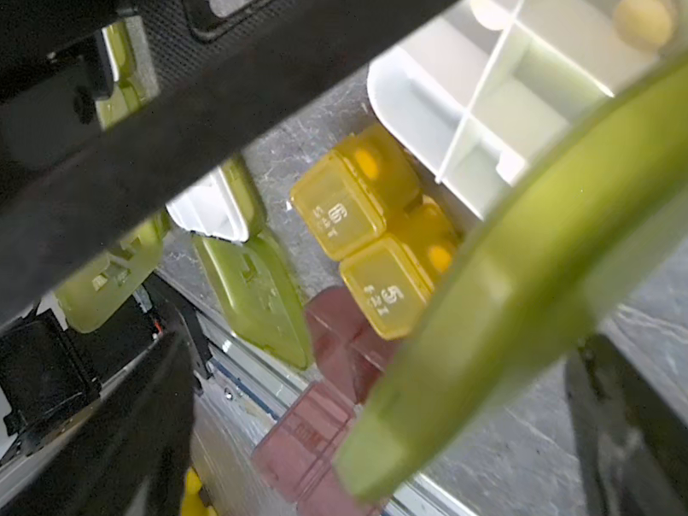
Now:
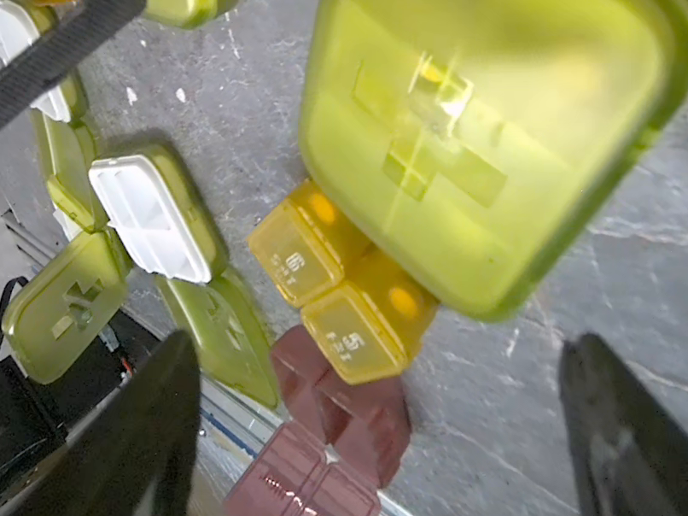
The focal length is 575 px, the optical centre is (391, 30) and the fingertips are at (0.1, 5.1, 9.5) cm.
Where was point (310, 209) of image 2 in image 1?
[355, 162]
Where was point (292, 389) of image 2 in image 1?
[325, 348]
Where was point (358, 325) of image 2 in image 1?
[399, 277]
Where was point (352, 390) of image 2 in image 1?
[386, 346]
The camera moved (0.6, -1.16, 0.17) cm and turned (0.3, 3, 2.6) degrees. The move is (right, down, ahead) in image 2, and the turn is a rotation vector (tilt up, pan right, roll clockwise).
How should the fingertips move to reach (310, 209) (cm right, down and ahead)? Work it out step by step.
Same point in image 1: (355, 162)
Lens distortion: small, but non-square pixels can throw off triangulation
Depth by eye ≈ 17.6 cm
Right of the camera ≈ -2.5 cm
Down from the camera ≈ 5.1 cm
From the fingertips = (right, down, depth) - fingertips = (-2.5, 5.1, 17.6) - (0.1, 5.1, 9.5) = (-2.6, 0.0, 8.1) cm
Is that point where the fingertips would close? no
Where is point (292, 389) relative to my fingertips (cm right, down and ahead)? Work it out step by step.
Same point in image 1: (325, 348)
Lens distortion: small, but non-square pixels can throw off triangulation
Depth by eye ≈ 24.2 cm
Right of the camera ≈ -4.1 cm
Down from the camera ≈ 14.1 cm
From the fingertips = (right, down, depth) - fingertips = (-4.1, 14.1, 24.2) - (0.1, 5.1, 9.5) = (-4.2, 9.0, 14.7) cm
Is that point where the fingertips would close? no
